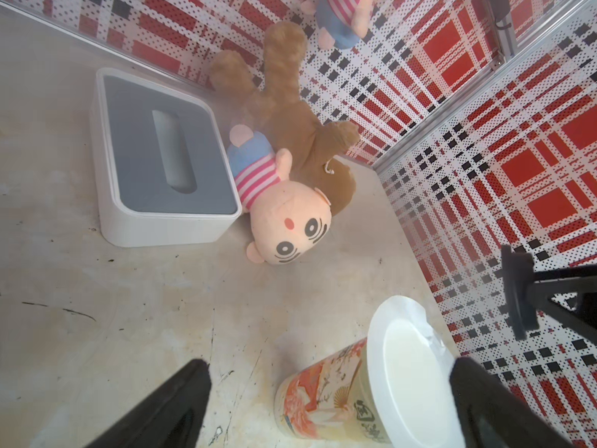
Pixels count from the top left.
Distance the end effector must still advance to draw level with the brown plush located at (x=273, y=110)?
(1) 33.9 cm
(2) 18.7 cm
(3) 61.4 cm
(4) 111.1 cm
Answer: (1)
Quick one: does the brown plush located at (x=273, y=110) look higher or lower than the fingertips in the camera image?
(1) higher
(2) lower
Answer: (1)
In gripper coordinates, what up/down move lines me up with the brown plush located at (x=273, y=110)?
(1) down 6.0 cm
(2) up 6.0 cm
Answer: (2)
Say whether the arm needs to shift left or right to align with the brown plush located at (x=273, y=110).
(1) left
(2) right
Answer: (1)
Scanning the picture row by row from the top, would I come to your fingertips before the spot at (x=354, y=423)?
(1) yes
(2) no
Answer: (1)
